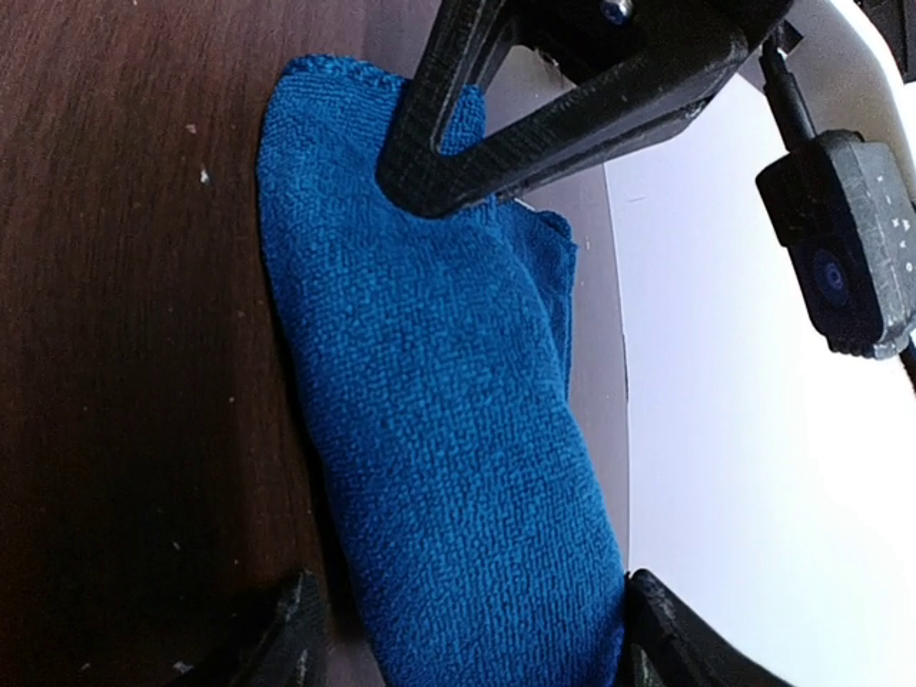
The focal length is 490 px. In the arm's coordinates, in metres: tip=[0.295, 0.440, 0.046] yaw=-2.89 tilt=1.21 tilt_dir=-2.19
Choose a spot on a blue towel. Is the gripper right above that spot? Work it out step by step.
Blue towel: at (427, 325)
Where the gripper would land: (472, 600)
Error right in the picture ≈ -0.018 m
Error up in the picture ≈ 0.055 m
Picture right, in the arm's axes = (cos(yaw), sin(yaw)) = (cos(-2.89), sin(-2.89)) = (-0.969, -0.249)
Picture up, in the arm's axes = (-sin(yaw), cos(yaw)) = (0.249, -0.969)
Move = error right × picture right + error up × picture up = -0.018 × (-0.969, -0.249) + 0.055 × (0.249, -0.969) = (0.031, -0.049) m
Target = tip + move = (0.295, 0.440) + (0.031, -0.049) = (0.326, 0.391) m
Length of the move = √(0.031² + (-0.049)²) = 0.058 m
Lined up (within 0.02 m)? 0.058 ≥ 0.02, so no
